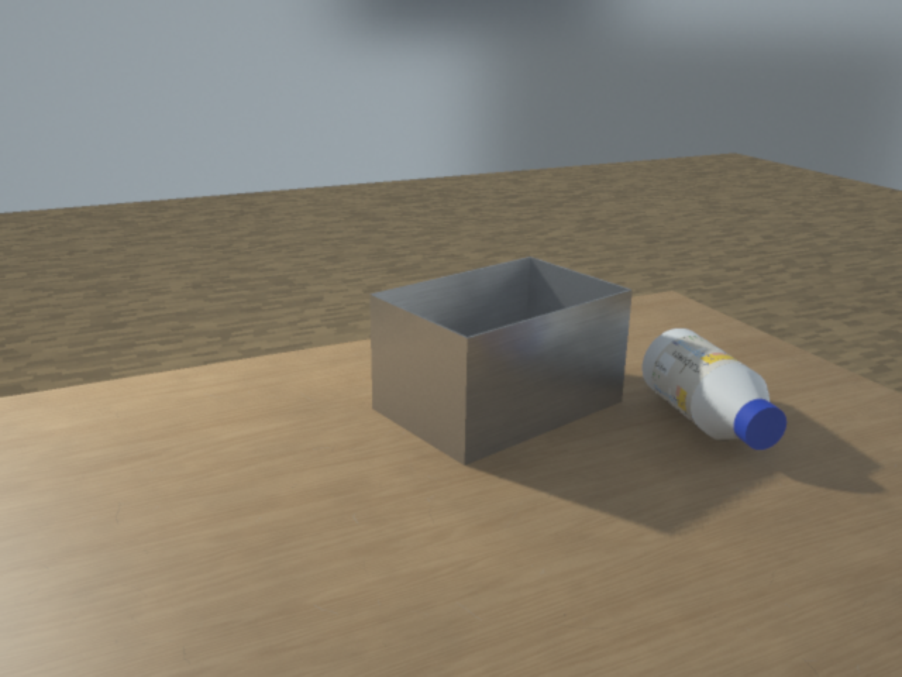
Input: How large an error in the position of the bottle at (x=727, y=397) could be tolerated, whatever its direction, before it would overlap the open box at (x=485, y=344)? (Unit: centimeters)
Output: Around 1.6cm
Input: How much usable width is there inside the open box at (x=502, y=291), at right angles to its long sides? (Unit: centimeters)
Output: Around 9.9cm
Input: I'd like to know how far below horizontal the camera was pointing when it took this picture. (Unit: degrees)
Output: Around 22 deg
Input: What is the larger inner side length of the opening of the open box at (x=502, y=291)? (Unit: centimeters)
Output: Around 14.8cm
